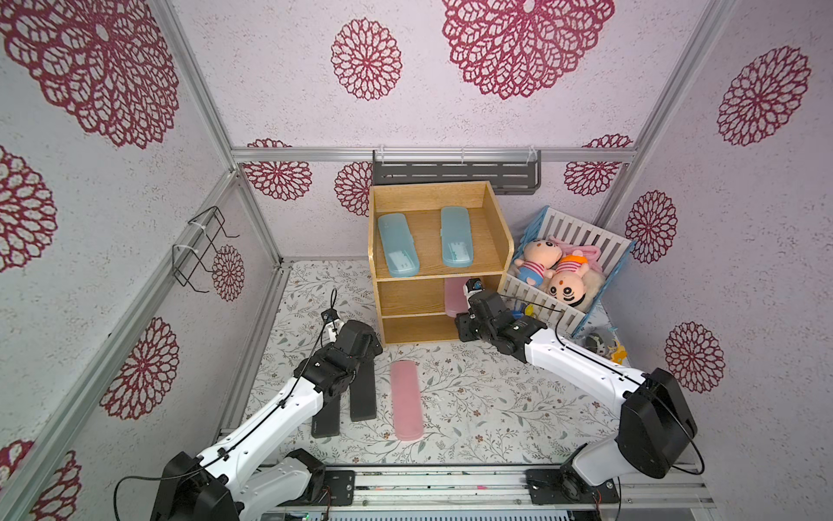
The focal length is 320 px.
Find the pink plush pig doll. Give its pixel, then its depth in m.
(540, 255), 1.050 m
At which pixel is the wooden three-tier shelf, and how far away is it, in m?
(421, 237), 0.840 m
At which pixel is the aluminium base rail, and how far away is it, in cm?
(423, 493), 75.2 cm
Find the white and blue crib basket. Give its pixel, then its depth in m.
(563, 266), 1.036 m
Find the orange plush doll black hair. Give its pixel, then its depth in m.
(572, 282), 0.985 m
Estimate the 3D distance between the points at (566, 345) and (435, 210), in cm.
50.9
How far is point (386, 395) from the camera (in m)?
0.900
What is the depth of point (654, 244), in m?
0.922
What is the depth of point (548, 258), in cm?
104.5
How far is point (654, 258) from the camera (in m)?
0.925
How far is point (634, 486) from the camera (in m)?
0.770
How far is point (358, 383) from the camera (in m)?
0.911
